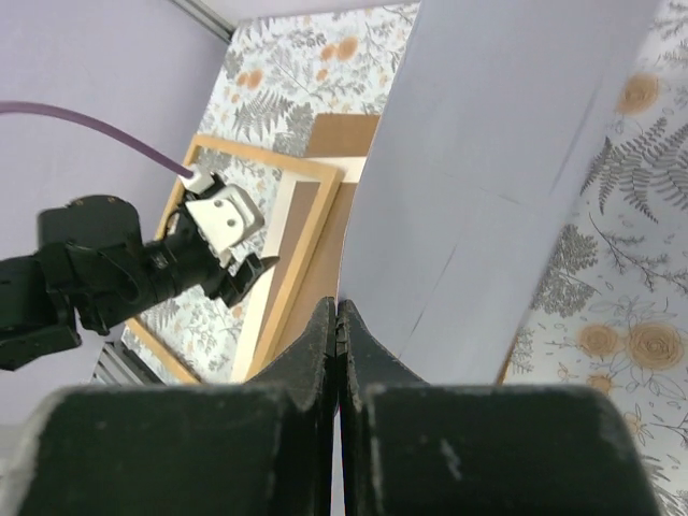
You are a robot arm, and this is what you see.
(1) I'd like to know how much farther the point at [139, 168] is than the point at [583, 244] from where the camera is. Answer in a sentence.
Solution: I'd say 46.9 cm.
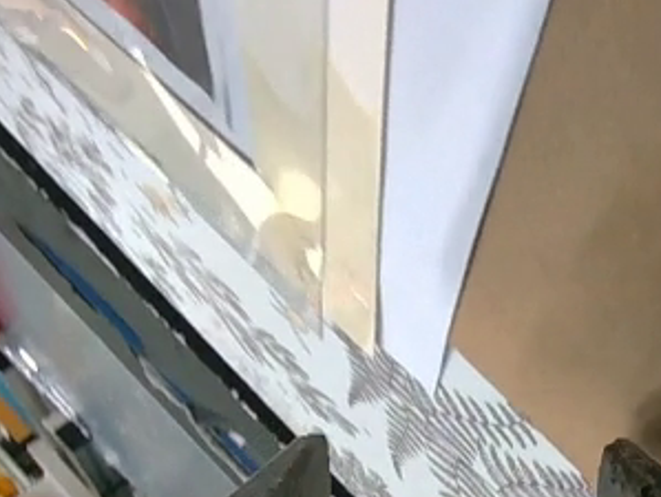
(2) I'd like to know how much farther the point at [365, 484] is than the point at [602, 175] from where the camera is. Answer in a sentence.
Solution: I'd say 17.7 cm.
